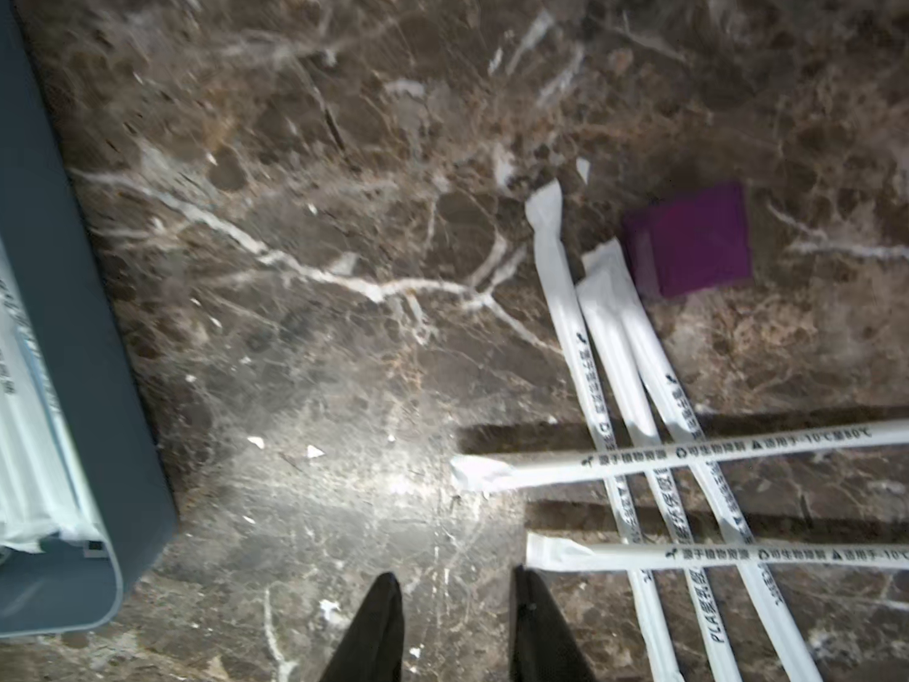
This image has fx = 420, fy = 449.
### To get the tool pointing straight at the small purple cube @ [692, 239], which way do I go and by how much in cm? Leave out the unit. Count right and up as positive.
[+7.7, +5.8]

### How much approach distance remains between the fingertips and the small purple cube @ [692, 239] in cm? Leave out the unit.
7.3

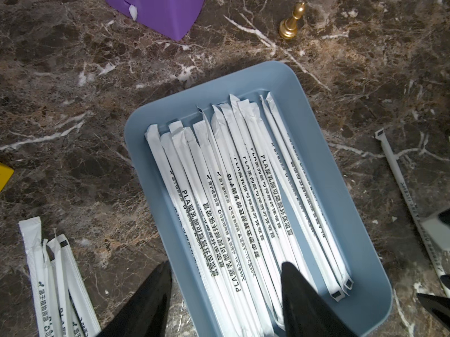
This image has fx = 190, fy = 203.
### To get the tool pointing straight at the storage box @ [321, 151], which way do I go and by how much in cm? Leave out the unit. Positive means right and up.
[+10.9, +0.6]

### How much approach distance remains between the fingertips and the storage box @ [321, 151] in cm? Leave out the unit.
12.6

